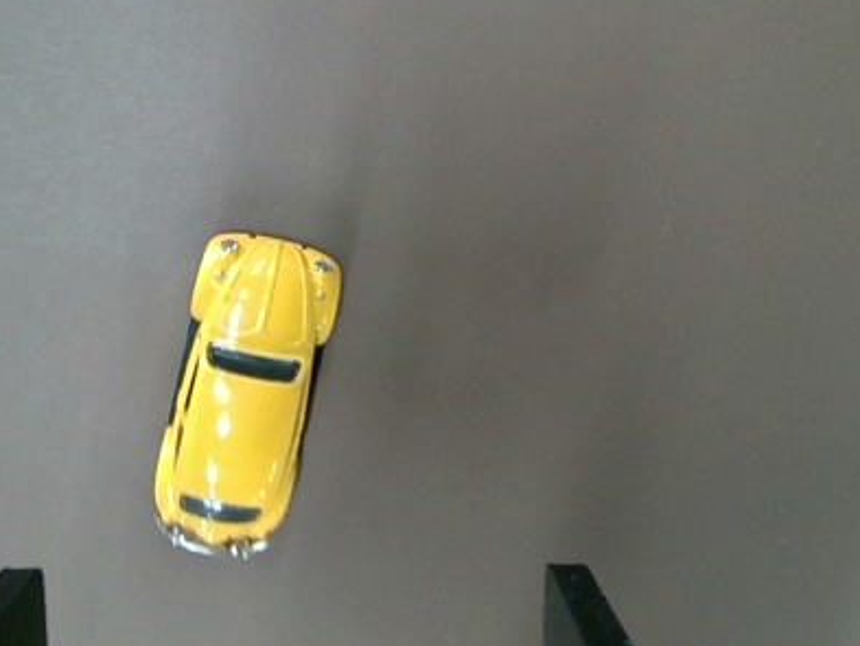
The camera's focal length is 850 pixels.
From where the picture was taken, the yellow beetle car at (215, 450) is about 25.1 centimetres away.
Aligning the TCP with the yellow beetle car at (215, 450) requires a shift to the left.
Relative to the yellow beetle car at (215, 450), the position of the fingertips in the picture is lower.
